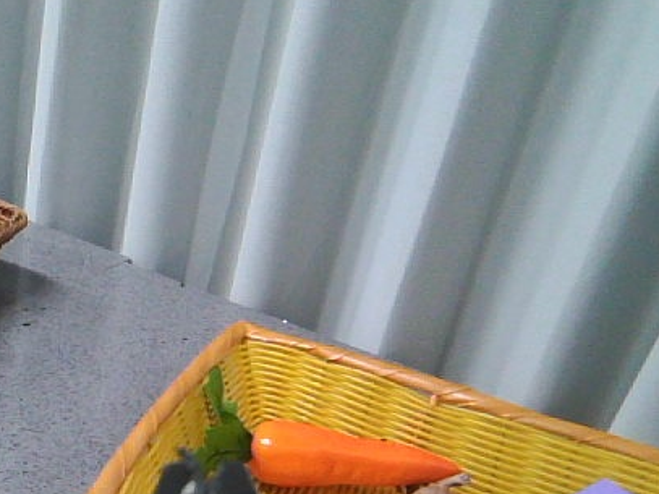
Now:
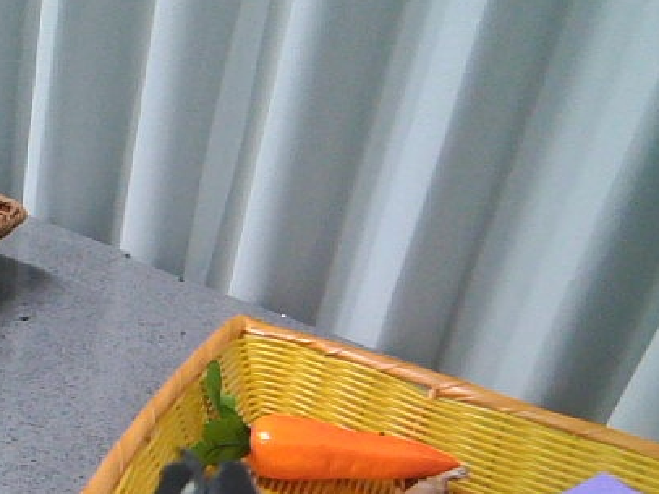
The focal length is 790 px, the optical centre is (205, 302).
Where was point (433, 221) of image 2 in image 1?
[434, 226]
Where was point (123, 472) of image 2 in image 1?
[125, 478]
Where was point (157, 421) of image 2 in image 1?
[159, 427]
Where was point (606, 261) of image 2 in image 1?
[608, 267]
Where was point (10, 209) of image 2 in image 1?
[12, 215]
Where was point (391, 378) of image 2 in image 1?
[392, 384]
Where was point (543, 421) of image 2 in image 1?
[545, 428]
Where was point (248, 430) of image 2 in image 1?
[250, 435]
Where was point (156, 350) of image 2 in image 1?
[157, 356]
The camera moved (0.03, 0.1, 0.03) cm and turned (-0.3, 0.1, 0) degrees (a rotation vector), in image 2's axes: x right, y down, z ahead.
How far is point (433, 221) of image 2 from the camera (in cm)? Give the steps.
In image 1: (434, 226)
Lens distortion: small
Without the rotation = (434, 226) rotated by (0.3, -0.1, 0) degrees = (433, 222)
Shift in y = 222 - 221 = 1 px, too small to triangulate
Estimated depth ≈ 69.2 cm
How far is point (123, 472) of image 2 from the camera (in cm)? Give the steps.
In image 1: (125, 478)
Lens distortion: small
Without the rotation = (125, 478) rotated by (0.3, -0.1, 0) degrees = (124, 474)
Shift in y = 474 - 472 = 2 px, too small to triangulate
Estimated depth ≈ 41.0 cm
